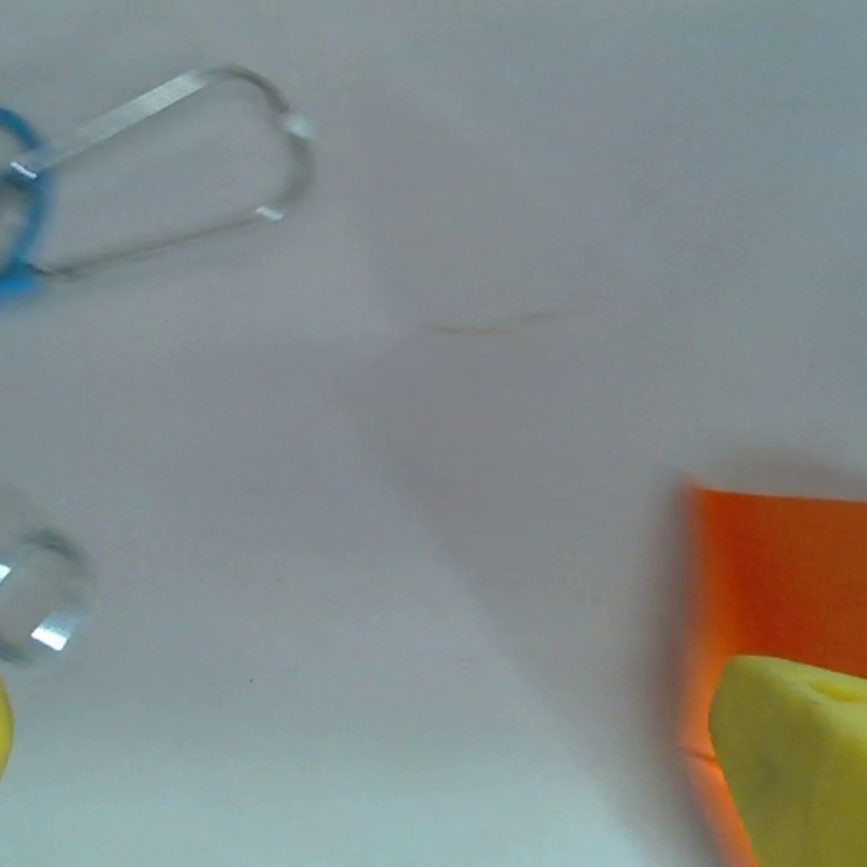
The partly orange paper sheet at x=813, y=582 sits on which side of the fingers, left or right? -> right
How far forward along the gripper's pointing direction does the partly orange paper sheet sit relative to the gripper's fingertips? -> approx. 12.7 cm
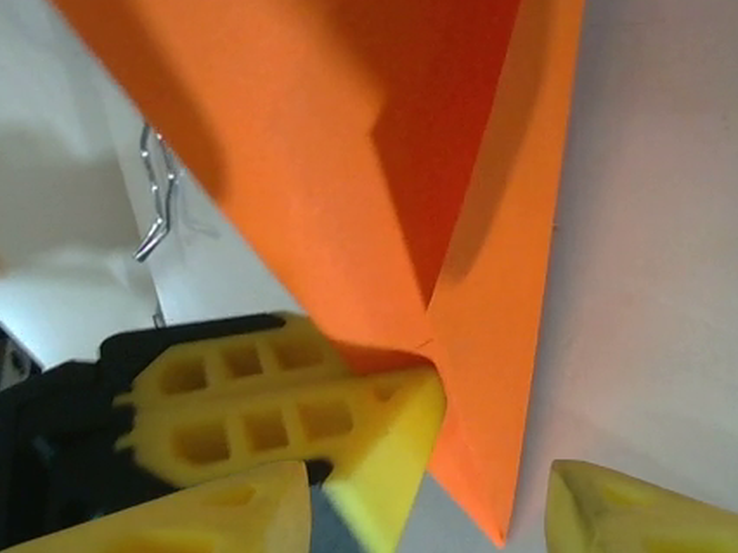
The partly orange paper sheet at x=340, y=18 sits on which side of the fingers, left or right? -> left
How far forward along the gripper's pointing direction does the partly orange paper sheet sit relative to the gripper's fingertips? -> approx. 3.3 cm
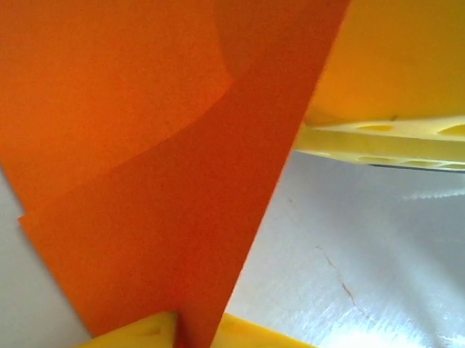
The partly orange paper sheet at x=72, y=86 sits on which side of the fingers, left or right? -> left
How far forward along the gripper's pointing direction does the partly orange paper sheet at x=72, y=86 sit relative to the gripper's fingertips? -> approx. 2.9 cm
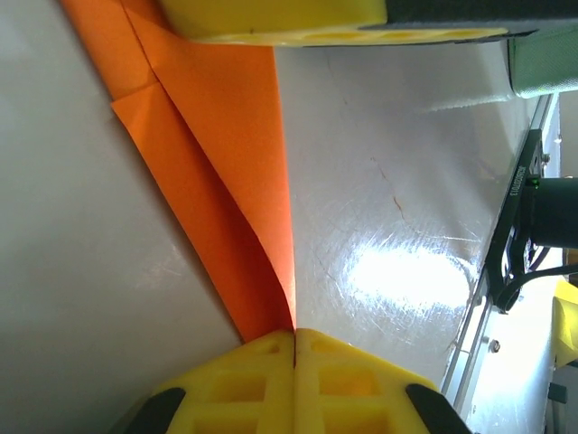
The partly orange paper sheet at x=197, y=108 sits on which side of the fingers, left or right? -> left
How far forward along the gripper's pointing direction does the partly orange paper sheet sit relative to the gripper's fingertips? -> approx. 0.6 cm
